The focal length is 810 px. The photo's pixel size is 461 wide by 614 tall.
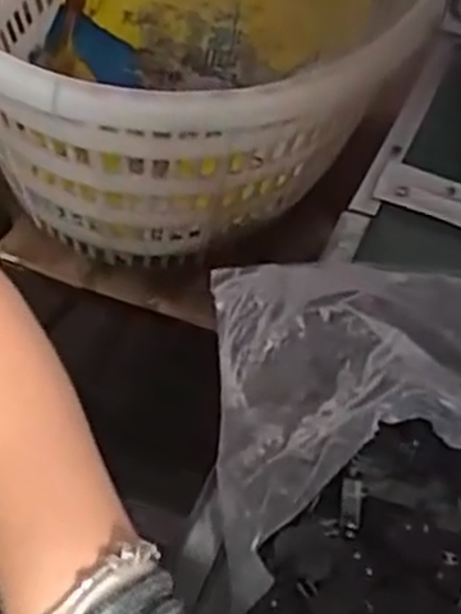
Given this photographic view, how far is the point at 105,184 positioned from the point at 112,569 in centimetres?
43.3

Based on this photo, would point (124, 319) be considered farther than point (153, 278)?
Yes

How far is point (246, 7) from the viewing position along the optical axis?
1.071 metres

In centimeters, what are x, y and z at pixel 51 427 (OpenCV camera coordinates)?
(-7.6, 5.1, 35.4)

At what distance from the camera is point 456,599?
387 mm

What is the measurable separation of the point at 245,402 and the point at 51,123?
30.1cm

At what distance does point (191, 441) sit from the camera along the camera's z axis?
959 mm

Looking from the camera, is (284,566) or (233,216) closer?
(284,566)

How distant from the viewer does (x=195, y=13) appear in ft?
3.463

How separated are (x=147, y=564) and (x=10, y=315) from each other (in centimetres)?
13.5

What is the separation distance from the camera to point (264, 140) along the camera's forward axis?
2.076ft

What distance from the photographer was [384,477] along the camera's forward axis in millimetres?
427

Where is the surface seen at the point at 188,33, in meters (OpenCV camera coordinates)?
(-0.055, -0.360, 1.039)

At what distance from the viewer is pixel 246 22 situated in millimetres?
1062

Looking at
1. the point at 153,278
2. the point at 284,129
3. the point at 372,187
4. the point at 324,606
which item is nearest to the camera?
the point at 324,606

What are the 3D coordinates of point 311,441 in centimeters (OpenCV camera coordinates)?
(3.5, 5.7, 36.3)

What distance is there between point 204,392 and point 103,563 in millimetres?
634

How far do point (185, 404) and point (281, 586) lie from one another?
576mm

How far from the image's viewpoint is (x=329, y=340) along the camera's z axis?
0.391m

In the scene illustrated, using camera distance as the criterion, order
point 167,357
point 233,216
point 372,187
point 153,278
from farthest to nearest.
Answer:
point 167,357 > point 153,278 > point 233,216 > point 372,187

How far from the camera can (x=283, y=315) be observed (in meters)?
0.413

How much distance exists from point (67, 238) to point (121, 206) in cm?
12.9

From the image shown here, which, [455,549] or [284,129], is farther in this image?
[284,129]
